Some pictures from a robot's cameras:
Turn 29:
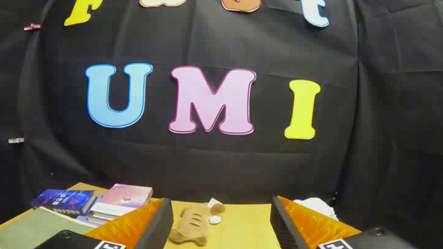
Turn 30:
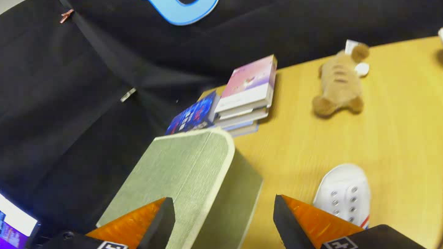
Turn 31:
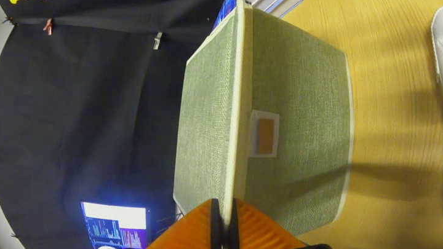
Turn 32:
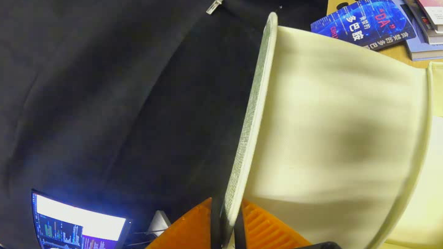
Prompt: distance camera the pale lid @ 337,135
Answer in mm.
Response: ~149 mm

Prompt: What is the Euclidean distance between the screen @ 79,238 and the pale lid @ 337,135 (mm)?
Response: ~820 mm

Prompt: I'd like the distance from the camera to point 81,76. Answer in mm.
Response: ~525 mm

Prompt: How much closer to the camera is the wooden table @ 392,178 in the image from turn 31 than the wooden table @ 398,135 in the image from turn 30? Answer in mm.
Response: 101 mm

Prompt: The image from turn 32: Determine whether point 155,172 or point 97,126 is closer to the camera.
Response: point 97,126

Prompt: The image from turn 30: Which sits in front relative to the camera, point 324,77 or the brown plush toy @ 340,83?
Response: the brown plush toy @ 340,83

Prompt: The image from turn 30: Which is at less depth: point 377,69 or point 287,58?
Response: point 377,69

